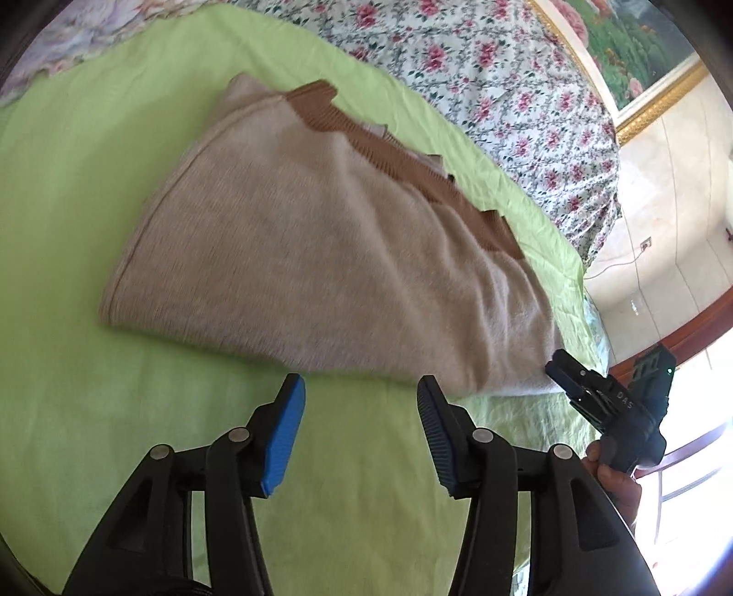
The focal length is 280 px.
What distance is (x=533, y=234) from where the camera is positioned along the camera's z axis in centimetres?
59.2

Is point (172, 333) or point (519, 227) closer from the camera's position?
point (172, 333)

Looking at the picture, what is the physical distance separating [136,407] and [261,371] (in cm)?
7.1

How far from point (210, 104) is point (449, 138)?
42.9 centimetres

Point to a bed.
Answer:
[68, 229]

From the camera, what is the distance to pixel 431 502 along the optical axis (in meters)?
0.158

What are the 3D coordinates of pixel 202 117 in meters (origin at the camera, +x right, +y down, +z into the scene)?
(-0.144, -0.170, 0.180)

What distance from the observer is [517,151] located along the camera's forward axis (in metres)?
0.533

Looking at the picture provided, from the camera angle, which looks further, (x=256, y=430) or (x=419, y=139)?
(x=419, y=139)

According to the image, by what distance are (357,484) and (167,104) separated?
335 millimetres

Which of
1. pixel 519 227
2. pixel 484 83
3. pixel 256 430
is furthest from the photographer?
pixel 519 227

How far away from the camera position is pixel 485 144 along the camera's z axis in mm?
516

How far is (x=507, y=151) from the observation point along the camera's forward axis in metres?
0.535

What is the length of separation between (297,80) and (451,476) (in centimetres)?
41.0

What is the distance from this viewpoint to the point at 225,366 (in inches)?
5.13

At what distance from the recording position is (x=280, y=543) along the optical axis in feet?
0.322

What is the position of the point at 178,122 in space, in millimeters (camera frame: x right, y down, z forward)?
(-158, -157, 164)

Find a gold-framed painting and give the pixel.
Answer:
[642, 60]

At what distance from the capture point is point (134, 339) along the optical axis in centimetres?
10.5
